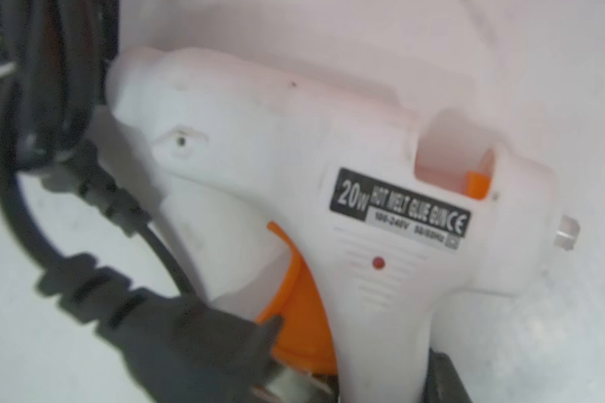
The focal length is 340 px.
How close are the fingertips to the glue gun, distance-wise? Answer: About 6.0 cm.
